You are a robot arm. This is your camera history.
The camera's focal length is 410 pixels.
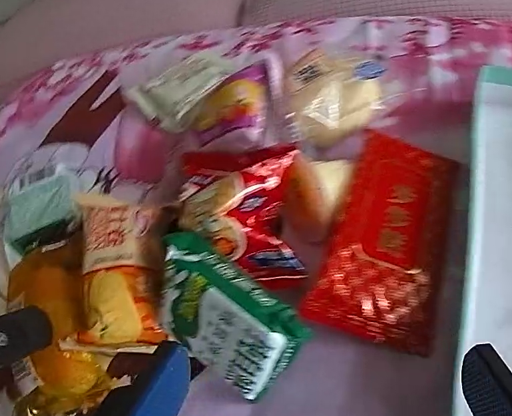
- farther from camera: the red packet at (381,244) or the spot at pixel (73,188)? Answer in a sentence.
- Out of the red packet at (381,244) and the spot at pixel (73,188), the one further from the camera is the spot at pixel (73,188).
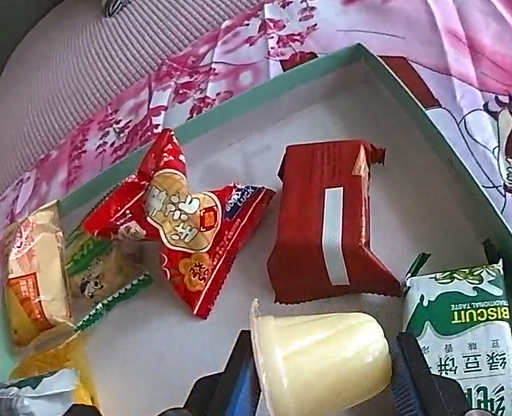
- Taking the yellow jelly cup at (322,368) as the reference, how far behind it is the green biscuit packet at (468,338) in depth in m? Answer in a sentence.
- The difference in camera distance, the green biscuit packet at (468,338) minus the yellow jelly cup at (322,368), is 0.020 m.
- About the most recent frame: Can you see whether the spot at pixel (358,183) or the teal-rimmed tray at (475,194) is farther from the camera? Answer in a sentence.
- In terms of distance to the camera, between the spot at pixel (358,183) and the teal-rimmed tray at (475,194) the larger belongs to the spot at pixel (358,183).
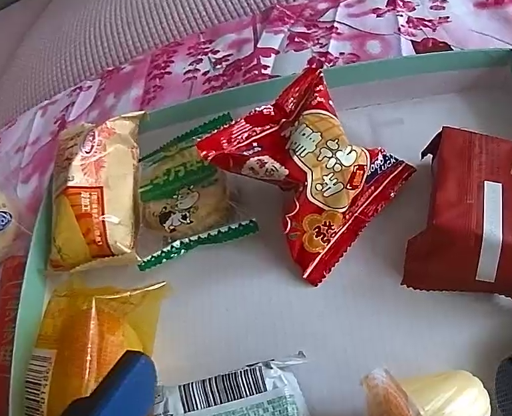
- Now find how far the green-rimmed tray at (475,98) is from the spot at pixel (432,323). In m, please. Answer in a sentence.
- The estimated distance from the green-rimmed tray at (475,98) to the spot at pixel (432,323) is 0.139 m.
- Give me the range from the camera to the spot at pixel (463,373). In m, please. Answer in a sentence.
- Relative to the camera, the spot at pixel (463,373) sits at a depth of 0.113 m.
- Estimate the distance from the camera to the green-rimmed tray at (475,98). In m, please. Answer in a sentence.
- The green-rimmed tray at (475,98) lies at roughly 0.210 m from the camera.
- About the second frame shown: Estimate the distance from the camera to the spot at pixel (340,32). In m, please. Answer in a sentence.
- The distance between the lens and the spot at pixel (340,32) is 0.284 m.
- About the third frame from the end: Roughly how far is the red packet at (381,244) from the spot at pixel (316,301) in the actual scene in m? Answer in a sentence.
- Measured in 3D, the distance from the red packet at (381,244) to the spot at pixel (316,301) is 0.040 m.
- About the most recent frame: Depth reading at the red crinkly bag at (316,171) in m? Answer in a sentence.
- The estimated depth of the red crinkly bag at (316,171) from the camera is 0.156 m.
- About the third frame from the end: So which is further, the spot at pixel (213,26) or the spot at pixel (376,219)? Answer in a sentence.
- Given the spot at pixel (213,26) and the spot at pixel (376,219), the farther one from the lens is the spot at pixel (213,26).
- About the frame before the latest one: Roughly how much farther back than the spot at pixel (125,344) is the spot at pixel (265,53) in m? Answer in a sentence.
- The extra depth of the spot at pixel (265,53) over the spot at pixel (125,344) is 0.089 m.
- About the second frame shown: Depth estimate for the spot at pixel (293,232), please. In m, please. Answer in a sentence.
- From where the picture was taken, the spot at pixel (293,232) is about 0.174 m away.
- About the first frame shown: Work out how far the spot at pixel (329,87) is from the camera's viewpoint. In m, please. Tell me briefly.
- The depth of the spot at pixel (329,87) is 0.217 m.
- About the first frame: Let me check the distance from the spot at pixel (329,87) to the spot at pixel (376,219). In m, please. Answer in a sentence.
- From the spot at pixel (329,87) to the spot at pixel (376,219) it is 0.081 m.
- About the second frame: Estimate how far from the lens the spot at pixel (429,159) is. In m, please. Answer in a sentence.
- The camera's distance to the spot at pixel (429,159) comes out to 0.185 m.
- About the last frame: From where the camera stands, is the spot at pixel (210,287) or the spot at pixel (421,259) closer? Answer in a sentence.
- Looking at the spot at pixel (210,287) and the spot at pixel (421,259), the camera sits closer to the spot at pixel (421,259).
